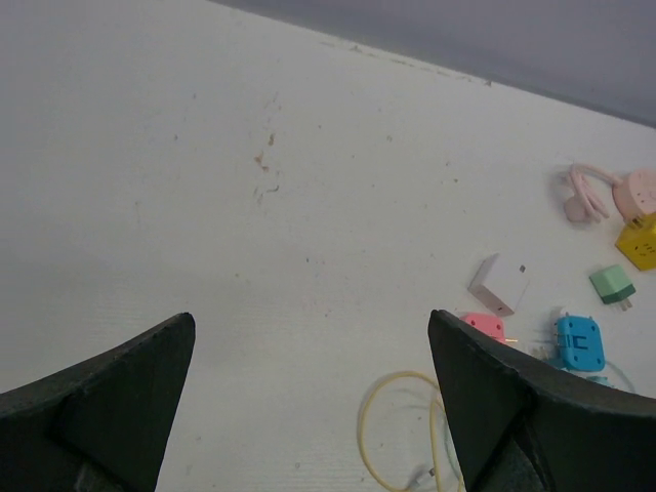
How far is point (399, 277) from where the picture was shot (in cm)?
46.7

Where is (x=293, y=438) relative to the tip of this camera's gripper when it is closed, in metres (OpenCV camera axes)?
(-0.030, 0.152, 0.223)

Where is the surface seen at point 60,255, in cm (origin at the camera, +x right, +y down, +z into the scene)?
(-25.2, 0.6, 36.3)

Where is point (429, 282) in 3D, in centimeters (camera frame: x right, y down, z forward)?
(11.4, 4.0, 47.8)

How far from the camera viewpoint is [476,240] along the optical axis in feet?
1.717

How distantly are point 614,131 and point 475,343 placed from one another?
80.1cm

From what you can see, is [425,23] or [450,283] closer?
[450,283]

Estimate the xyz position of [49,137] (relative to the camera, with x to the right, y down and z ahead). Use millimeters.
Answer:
(-287, -112, 397)

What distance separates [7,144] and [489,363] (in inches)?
18.68

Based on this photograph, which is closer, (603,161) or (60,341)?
(60,341)

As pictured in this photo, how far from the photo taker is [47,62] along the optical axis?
16.68 inches

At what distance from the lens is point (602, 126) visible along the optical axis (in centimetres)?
70.6

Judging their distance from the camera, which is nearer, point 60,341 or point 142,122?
point 60,341

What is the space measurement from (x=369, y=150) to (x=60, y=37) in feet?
1.227

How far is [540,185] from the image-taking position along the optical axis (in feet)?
1.969

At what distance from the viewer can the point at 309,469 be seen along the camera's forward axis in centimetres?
36.6

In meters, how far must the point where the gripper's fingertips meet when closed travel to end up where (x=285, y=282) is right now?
0.277

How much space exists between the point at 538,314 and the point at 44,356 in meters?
0.539

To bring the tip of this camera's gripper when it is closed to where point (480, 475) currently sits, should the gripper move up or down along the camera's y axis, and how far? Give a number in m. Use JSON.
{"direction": "down", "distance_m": 0.033}

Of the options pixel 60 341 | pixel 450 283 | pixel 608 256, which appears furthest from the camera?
pixel 608 256

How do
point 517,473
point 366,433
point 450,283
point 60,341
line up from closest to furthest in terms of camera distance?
point 517,473
point 60,341
point 366,433
point 450,283

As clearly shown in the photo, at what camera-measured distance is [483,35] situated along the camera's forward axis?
61.4 cm

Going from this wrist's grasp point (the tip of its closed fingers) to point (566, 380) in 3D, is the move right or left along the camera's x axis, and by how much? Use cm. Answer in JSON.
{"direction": "right", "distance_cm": 5.7}

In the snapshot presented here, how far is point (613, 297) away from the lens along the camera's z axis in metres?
0.542

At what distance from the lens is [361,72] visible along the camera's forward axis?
0.566 m

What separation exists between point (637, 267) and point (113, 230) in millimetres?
712

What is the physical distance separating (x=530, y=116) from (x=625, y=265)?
0.276 metres
